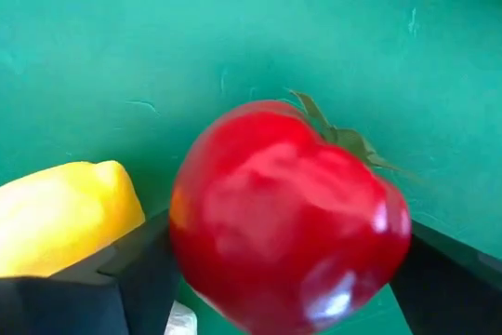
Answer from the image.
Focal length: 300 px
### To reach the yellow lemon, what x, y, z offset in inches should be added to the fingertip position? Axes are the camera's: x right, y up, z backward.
-2.8, 0.2, 0.7

